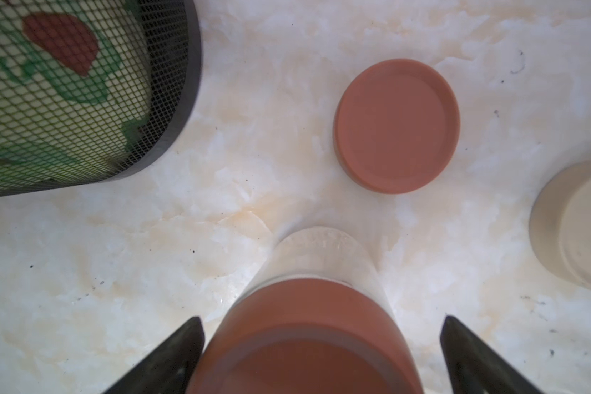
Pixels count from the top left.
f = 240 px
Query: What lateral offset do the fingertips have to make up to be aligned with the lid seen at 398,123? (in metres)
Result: right by 0.048
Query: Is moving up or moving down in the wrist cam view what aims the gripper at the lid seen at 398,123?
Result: up
